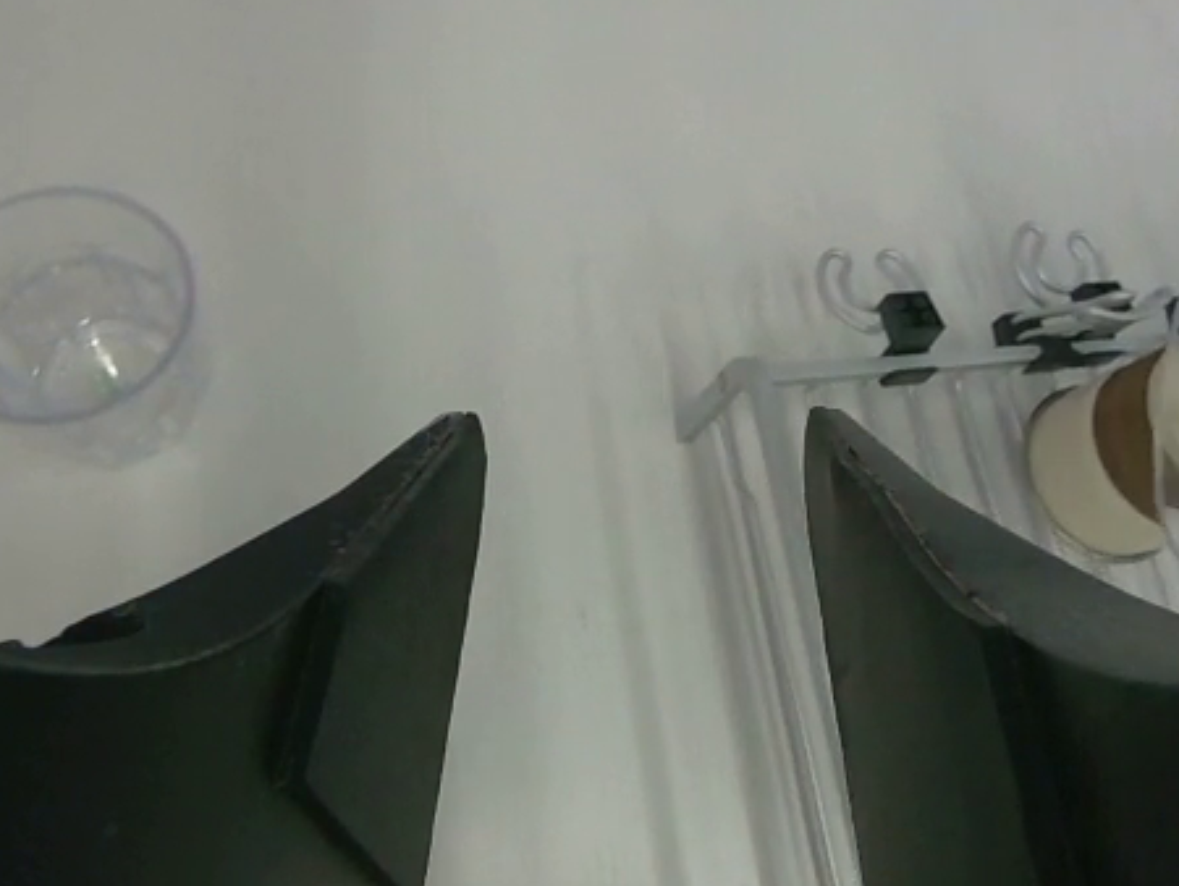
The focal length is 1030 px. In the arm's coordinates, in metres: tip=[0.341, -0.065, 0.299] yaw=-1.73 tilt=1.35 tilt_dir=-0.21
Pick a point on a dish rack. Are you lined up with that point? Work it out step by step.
Dish rack: pixel (949, 407)
Spot straight below the gripper: (486, 682)
Offset right in the picture ~ 0.210 m
Offset up in the picture ~ 0.130 m
Picture right, in the arm's axes = (cos(yaw), sin(yaw)) = (cos(-1.73), sin(-1.73)) = (-0.159, -0.987)
Picture up, in the arm's axes = (-sin(yaw), cos(yaw)) = (0.987, -0.159)
Move = offset right * picture right + offset up * picture up = 0.210 * (-0.159, -0.987) + 0.130 * (0.987, -0.159) = (0.095, -0.228) m
New position = tip + move = (0.341, -0.065) + (0.095, -0.228) = (0.436, -0.293) m
Length of the move = sqrt(0.095**2 + (-0.228)**2) = 0.247 m
Lined up (within 0.02 m)? 0.247 >= 0.02, so no
